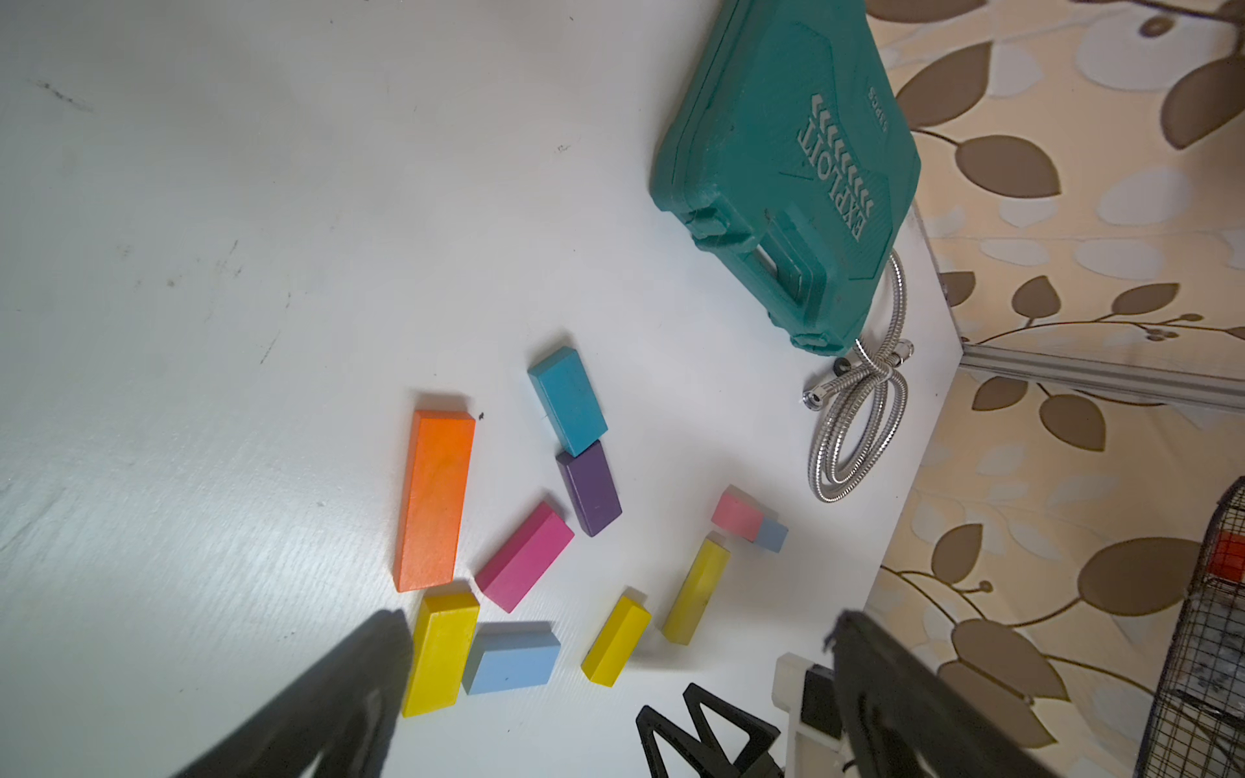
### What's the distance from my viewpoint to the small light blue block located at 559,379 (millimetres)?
It's about 260 millimetres away.

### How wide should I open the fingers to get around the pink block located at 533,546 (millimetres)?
31 millimetres, roughly.

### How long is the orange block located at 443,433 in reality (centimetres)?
Approximately 9.2 centimetres.

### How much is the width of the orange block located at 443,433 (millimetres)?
About 29 millimetres, judging by the image.

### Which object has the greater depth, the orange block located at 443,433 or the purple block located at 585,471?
The purple block lies farther out.

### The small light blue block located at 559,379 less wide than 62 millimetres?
yes

